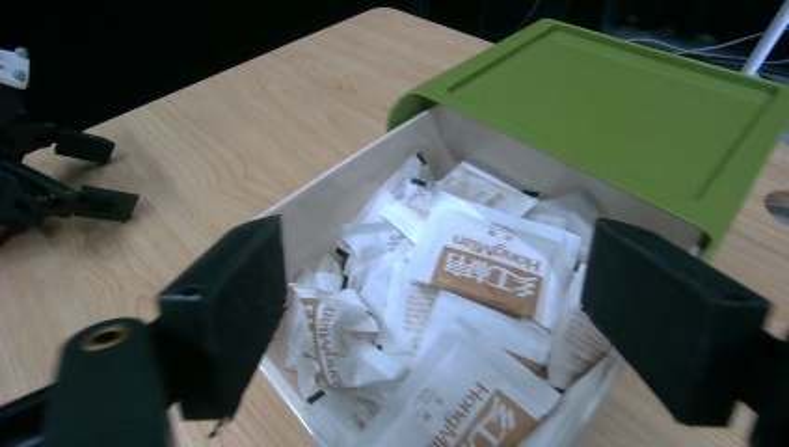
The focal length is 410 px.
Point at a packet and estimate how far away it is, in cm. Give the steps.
Location: (469, 183)
Edges: (448, 174), (531, 207)
Size in the image = √((531 − 448)² + (207 − 174)²) = 89 px
Actual size ≈ 4.6 cm
Distance from the camera = focal length × actual size / size in the image = 410 × 4.6 / 89 = 21.2 cm
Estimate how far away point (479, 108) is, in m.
0.19
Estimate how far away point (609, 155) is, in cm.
16.6
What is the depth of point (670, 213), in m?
0.14
